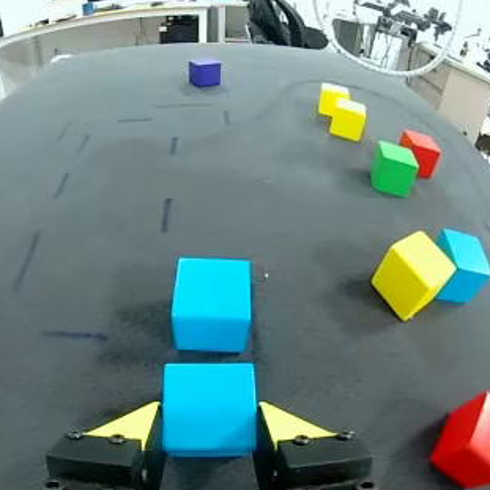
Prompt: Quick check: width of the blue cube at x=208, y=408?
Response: 1.2 in

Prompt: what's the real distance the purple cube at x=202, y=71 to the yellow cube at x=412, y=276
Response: 13.2 in

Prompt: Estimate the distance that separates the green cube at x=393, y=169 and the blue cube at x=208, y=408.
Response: 8.4 in

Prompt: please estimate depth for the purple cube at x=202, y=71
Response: 13.3 in

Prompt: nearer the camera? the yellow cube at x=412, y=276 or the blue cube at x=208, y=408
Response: the blue cube

